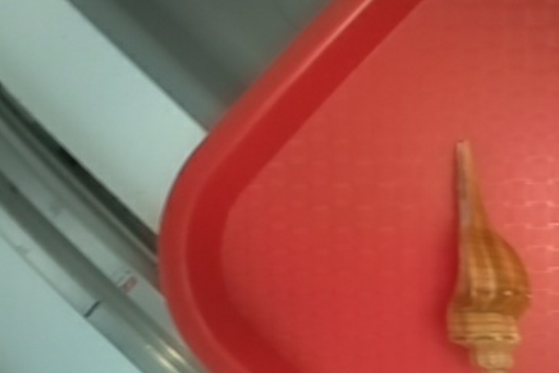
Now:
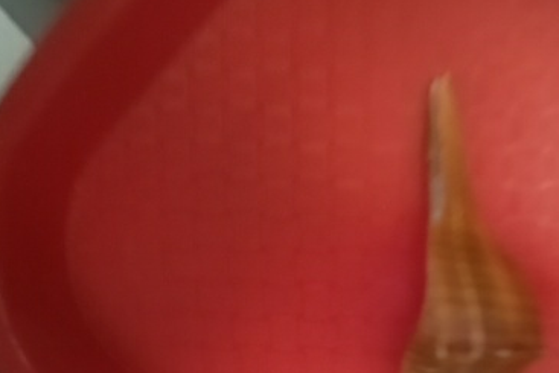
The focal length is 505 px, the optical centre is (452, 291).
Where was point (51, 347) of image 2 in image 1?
[217, 314]
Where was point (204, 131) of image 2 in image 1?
[316, 176]
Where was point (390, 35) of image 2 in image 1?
[431, 116]
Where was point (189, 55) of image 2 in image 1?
[306, 130]
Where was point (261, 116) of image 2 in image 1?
[352, 166]
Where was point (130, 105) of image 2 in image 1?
[268, 161]
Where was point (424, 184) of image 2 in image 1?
[454, 206]
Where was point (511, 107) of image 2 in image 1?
[505, 157]
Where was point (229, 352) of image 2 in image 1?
[330, 317]
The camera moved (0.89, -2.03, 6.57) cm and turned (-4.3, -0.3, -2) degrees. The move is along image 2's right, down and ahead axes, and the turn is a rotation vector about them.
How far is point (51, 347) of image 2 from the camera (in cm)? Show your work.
Same point in image 1: (217, 314)
Lens distortion: too large to triangulate
Depth: about 10.5 cm
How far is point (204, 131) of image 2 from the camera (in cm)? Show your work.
Same point in image 1: (316, 176)
Lens distortion: too large to triangulate
Depth: about 10.8 cm
